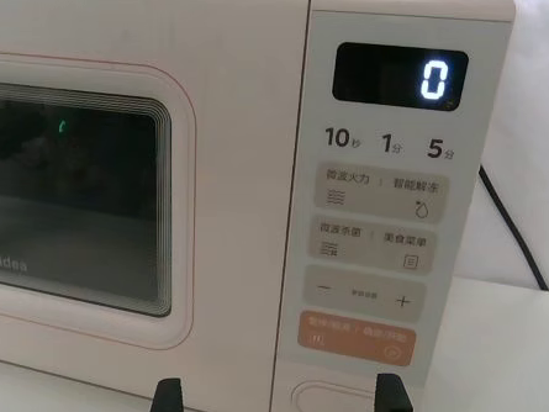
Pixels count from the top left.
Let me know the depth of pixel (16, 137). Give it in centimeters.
About 26.9 centimeters
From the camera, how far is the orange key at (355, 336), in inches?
About 9.8 inches
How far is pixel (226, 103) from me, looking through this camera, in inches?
About 9.0 inches
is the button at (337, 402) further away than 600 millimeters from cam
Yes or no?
No
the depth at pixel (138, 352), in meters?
About 0.287 meters
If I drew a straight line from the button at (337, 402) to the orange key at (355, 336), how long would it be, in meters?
About 0.045 meters
